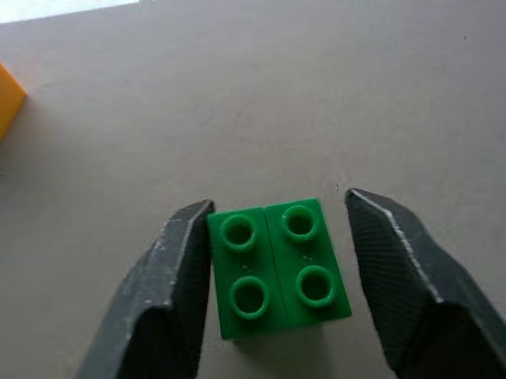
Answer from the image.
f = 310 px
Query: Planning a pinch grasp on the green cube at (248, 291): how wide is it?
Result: ~0.016 m
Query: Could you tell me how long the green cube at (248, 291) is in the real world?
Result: ~0.032 m
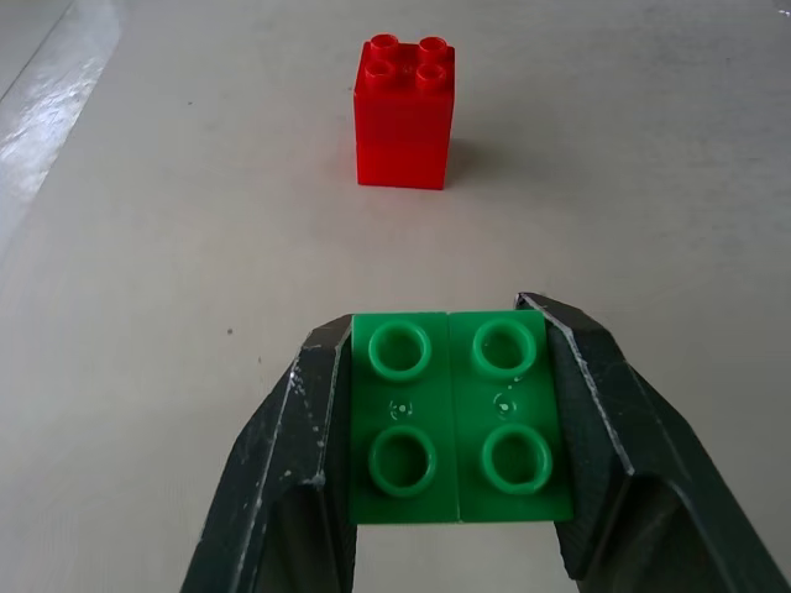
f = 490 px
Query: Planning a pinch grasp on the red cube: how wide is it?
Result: ~0.030 m
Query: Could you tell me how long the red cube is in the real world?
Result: ~0.045 m
